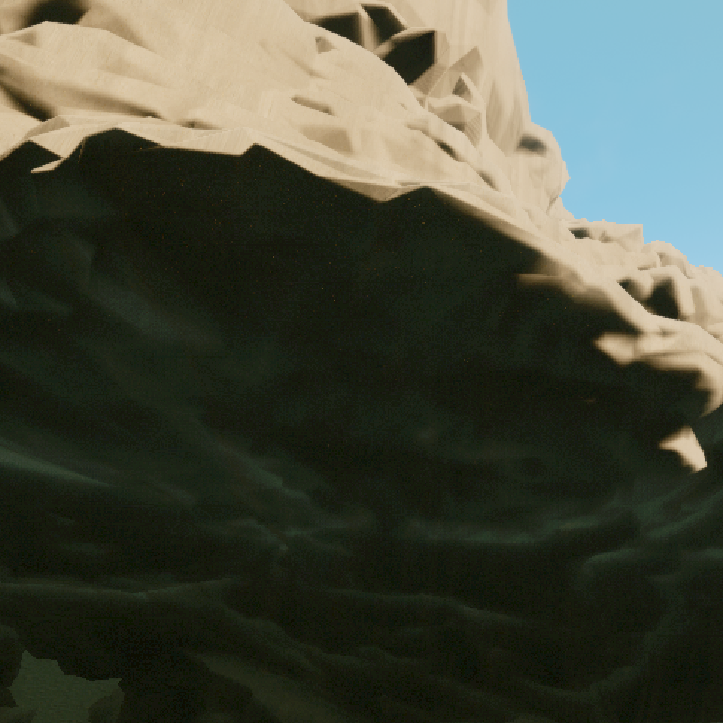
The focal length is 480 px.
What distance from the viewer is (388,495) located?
7636mm

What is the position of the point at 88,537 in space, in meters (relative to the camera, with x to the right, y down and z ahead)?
(-5.07, 3.28, 9.37)

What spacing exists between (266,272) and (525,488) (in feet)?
16.4

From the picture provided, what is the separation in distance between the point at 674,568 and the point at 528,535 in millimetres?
3459

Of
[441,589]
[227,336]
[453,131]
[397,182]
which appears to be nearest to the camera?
[397,182]

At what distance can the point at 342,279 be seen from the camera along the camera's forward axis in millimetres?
5576

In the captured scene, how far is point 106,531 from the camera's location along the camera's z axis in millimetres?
9187

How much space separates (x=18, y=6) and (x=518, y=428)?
872 cm

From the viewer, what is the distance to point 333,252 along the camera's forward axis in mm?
5399

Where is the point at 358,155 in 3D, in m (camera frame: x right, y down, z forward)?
(-0.03, -3.77, 8.63)

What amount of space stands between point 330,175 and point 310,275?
1.14 meters

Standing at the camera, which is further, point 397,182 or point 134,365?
point 134,365

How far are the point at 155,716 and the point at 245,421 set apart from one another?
34.7 feet

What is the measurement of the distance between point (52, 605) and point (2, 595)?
120 centimetres

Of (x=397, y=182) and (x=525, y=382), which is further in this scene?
(x=525, y=382)

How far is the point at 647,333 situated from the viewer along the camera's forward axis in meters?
6.02

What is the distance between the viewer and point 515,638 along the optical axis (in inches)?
348

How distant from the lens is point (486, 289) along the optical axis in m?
5.67

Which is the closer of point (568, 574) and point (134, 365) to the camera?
point (134, 365)

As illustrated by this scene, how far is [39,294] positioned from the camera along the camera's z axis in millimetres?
5795

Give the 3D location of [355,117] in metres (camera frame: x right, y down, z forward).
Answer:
(-0.09, -4.50, 8.67)

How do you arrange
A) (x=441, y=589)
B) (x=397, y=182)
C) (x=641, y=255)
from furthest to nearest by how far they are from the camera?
1. (x=641, y=255)
2. (x=441, y=589)
3. (x=397, y=182)

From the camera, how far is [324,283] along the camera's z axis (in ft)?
18.4
